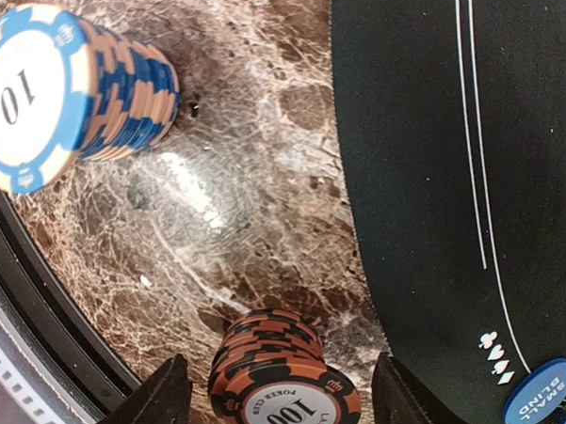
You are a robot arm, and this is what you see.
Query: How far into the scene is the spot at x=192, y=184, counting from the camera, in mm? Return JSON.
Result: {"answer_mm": 107}
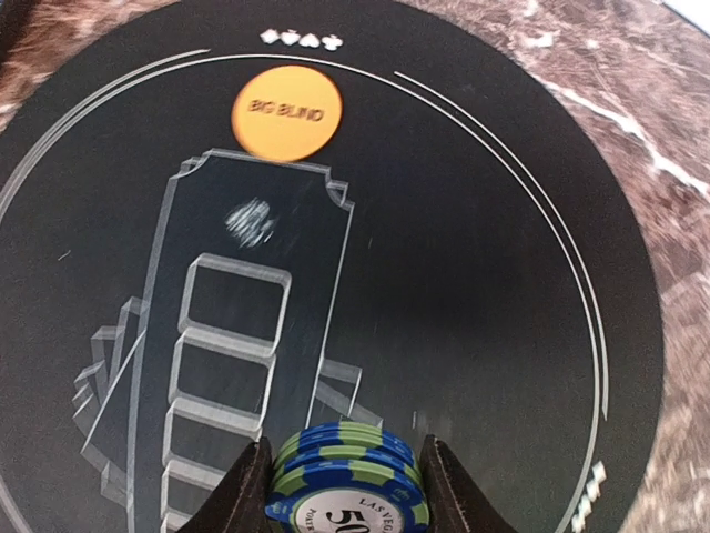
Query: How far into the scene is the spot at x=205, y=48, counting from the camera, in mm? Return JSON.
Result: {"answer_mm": 169}
